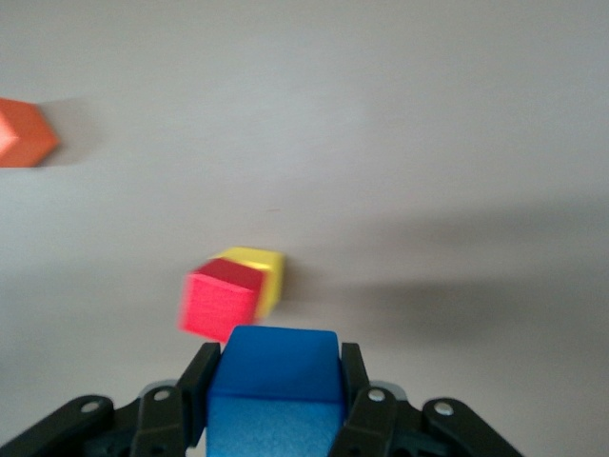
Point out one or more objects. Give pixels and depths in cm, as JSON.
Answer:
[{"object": "small deep blue cube", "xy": [274, 380], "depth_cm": 13.2}]

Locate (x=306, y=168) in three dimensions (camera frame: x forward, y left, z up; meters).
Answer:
(0.342, 0.000, 0.057)

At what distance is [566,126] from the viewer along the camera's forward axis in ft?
0.974

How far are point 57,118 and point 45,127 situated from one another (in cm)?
1.6

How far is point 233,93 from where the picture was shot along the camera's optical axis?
0.342 meters

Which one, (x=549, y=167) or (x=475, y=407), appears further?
(x=475, y=407)

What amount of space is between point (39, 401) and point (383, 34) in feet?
1.828

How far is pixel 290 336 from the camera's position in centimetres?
16.0

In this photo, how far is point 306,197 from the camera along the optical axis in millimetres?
346

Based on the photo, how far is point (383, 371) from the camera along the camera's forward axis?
1.184 ft

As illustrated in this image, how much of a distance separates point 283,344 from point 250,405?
34mm

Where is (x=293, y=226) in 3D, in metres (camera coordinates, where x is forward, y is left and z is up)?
(0.353, 0.013, 0.004)

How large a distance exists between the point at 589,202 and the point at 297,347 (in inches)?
11.44

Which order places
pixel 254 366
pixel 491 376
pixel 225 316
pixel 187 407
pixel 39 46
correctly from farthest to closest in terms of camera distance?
1. pixel 39 46
2. pixel 491 376
3. pixel 225 316
4. pixel 254 366
5. pixel 187 407

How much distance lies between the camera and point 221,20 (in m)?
0.334

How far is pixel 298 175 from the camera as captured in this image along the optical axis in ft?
1.129

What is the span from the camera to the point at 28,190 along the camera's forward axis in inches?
15.79
